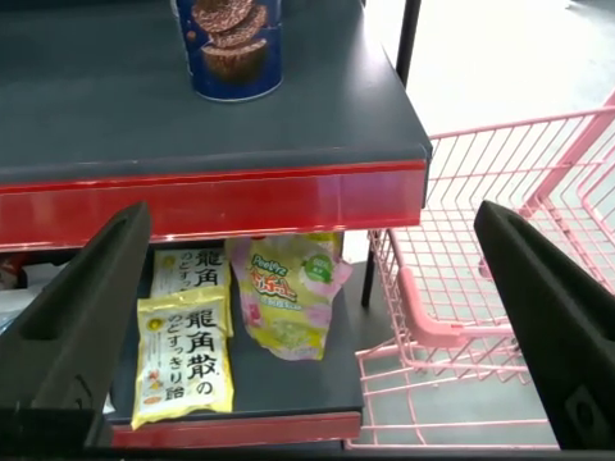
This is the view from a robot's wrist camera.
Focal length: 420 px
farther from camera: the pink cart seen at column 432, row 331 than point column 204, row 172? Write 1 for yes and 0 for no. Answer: 1
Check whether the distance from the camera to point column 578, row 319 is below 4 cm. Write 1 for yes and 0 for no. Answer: 0
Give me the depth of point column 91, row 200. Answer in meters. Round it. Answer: ~0.23 m
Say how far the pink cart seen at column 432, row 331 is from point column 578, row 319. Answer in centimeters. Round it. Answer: ~35 cm
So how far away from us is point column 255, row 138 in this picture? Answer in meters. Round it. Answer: ~0.25 m
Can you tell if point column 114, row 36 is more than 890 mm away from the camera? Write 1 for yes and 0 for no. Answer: 0
